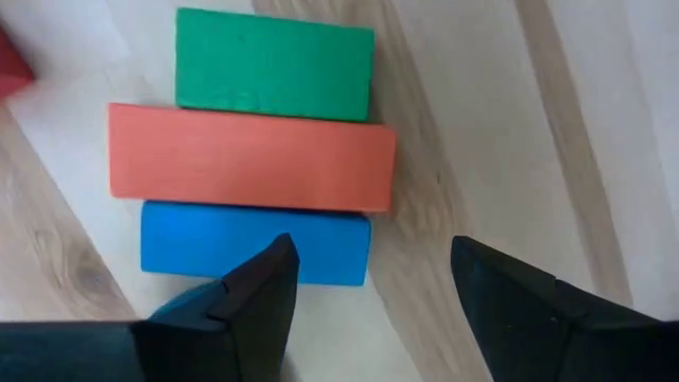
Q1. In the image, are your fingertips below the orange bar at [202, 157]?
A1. yes

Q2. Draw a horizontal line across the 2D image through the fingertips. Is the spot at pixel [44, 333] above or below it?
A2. below

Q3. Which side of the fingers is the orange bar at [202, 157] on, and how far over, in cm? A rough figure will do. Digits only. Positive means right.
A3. -5

